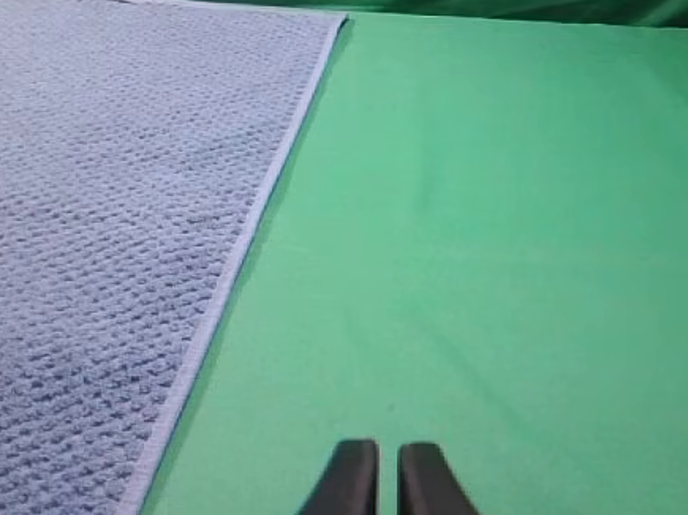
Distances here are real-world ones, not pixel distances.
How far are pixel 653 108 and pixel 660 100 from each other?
0.01 m

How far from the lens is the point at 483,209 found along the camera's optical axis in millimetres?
442

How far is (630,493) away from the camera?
291 mm

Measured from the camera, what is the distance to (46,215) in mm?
425

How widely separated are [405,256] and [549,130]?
0.493 feet

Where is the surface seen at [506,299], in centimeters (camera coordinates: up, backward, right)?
(-1.7, -38.1, 6.5)

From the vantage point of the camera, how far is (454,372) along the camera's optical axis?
0.34 m

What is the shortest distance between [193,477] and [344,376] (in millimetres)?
68

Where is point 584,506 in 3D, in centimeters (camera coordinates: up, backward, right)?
(-7.6, -28.7, 7.3)

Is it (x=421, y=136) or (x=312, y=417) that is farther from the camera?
(x=421, y=136)

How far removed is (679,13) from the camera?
73.1 centimetres

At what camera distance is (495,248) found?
41.4 centimetres

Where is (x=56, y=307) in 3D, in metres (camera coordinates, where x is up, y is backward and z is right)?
(-0.019, -0.365, -0.108)

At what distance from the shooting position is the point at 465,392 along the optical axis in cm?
33.1

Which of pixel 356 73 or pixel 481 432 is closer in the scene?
pixel 481 432

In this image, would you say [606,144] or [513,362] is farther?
[606,144]

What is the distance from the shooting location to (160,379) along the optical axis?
1.089 feet

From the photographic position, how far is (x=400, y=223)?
429 mm

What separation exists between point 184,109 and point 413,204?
0.15 metres

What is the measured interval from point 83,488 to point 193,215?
16.1 cm

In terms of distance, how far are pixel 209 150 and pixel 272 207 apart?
0.06 metres
